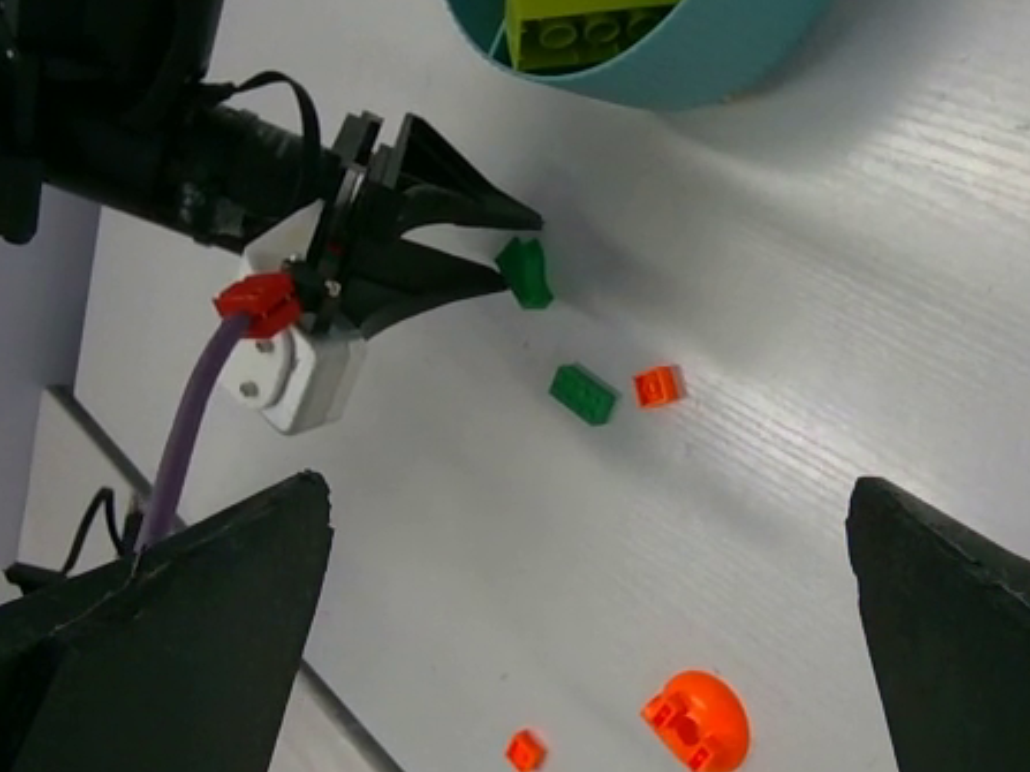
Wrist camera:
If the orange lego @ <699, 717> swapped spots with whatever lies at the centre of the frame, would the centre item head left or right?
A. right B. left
A

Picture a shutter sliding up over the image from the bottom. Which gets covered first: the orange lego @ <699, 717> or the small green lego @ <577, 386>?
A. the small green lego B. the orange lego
B

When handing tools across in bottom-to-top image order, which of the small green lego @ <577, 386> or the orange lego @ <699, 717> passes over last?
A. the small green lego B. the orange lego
A

